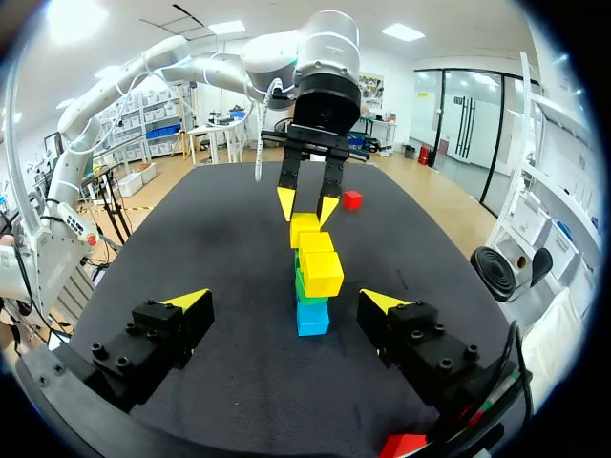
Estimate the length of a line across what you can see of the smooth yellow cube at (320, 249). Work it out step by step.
True size ≈ 3.4 cm
Edge pixels: (298, 252), (333, 248)
Apparent size = sqrt((333 - 298)^2 + (252 - 248)^2) = 35 px
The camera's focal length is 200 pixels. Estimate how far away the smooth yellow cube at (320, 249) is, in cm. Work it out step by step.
Depth = focal length * true size / apparent size = 200 * 3.4 / 35 = 19.4 cm
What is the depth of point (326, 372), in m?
0.16
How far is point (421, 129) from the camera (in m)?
3.73
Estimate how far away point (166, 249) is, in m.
0.30
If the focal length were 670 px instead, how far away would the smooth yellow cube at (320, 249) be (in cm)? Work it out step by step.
Depth = focal length * true size / apparent size = 670 * 3.4 / 35 = 65.1 cm
